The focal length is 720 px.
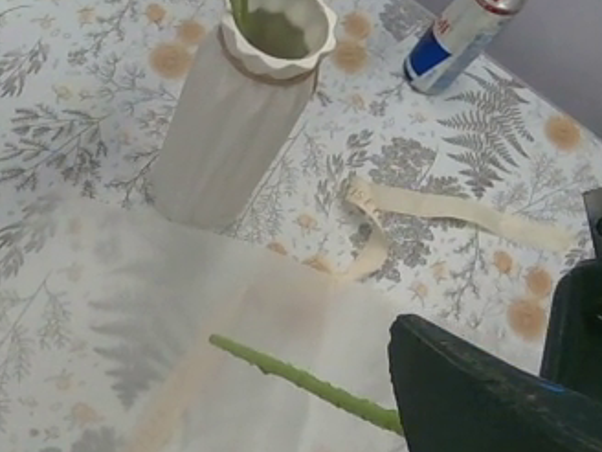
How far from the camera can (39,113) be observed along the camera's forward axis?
60.7 centimetres

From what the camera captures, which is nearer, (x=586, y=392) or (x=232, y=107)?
(x=586, y=392)

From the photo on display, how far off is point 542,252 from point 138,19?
0.444m

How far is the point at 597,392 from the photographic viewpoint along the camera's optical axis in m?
0.142

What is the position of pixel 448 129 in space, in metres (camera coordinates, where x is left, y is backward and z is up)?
(-0.143, -0.746, 0.095)

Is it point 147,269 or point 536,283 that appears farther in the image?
point 536,283

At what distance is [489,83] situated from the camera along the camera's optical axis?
78.9 centimetres

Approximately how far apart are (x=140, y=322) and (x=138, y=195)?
112 mm

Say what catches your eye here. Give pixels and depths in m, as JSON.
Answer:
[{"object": "vase", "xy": [226, 133], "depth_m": 0.470}]

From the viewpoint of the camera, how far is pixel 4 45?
0.620 m

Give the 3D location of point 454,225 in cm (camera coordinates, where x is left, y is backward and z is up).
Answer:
(-14.0, -70.3, 0.0)

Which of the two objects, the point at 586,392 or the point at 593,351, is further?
the point at 593,351

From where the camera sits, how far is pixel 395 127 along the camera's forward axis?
726mm

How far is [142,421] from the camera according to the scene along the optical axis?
53.8 cm

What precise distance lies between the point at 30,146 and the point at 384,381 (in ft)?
1.183

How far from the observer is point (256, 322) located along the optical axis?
0.600 m

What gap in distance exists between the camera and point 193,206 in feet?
1.871

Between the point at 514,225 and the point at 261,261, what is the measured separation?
0.849 feet
